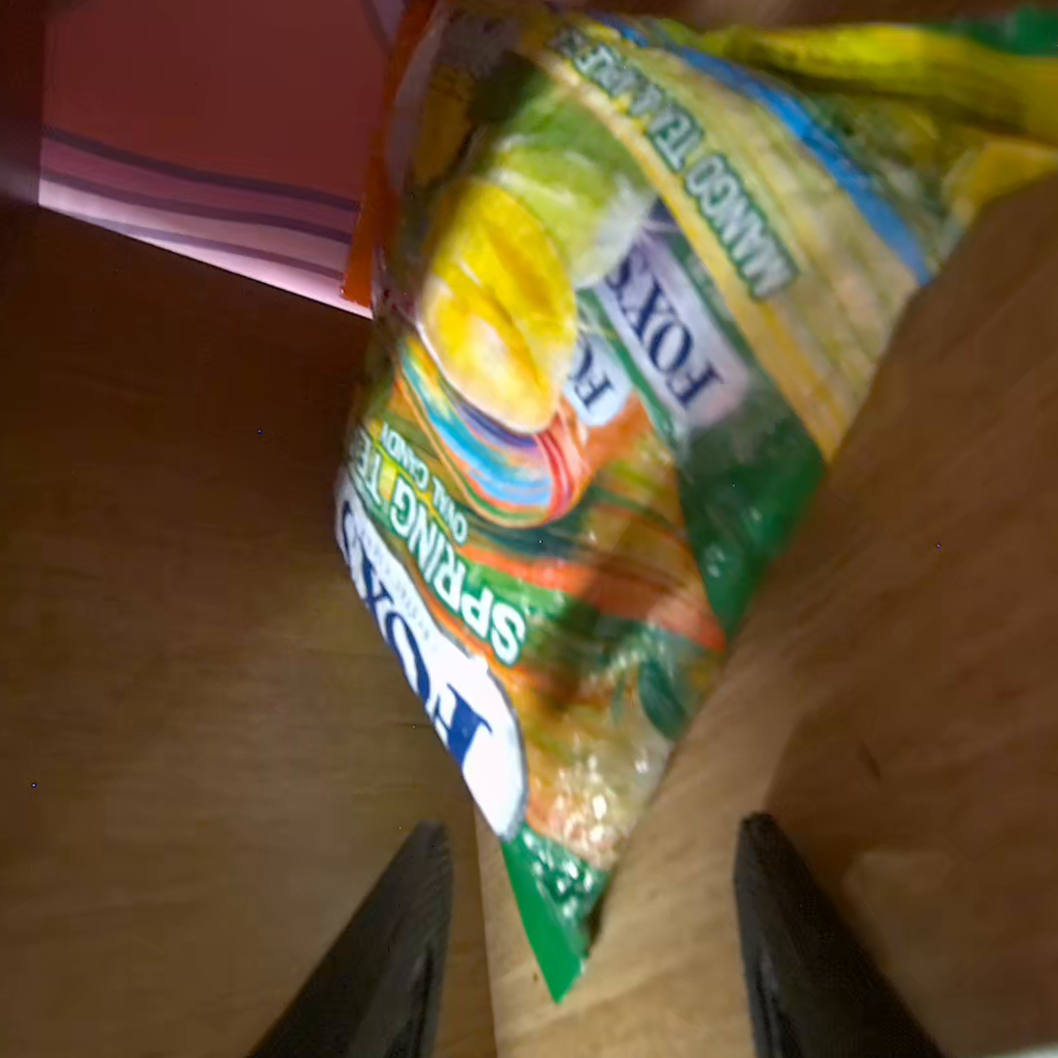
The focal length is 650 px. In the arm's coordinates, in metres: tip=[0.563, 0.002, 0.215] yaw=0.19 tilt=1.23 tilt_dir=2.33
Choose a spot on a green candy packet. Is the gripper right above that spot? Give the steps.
Green candy packet: pixel (608, 406)
Where the gripper would land: (712, 848)
Offset right in the picture ≈ 0.021 m (measured in the arm's xy plane; from this camera angle, the point appears left of the landing spot)
Offset up in the picture ≈ 0.056 m
Picture right, in the arm's axes = (cos(yaw), sin(yaw)) = (cos(0.19), sin(0.19)) = (0.982, 0.189)
Picture up, in the arm's axes = (-sin(yaw), cos(yaw)) = (-0.189, 0.982)
Move = offset right × picture right + offset up × picture up = 0.021 × (0.982, 0.189) + 0.056 × (-0.189, 0.982) = (0.010, 0.059) m
New position = tip + move = (0.563, 0.002) + (0.010, 0.059) = (0.573, 0.061) m
Distance to move = √(0.010² + 0.059²) = 0.060 m
Lined up (within 0.02 m)? 0.060 ≥ 0.02, so no
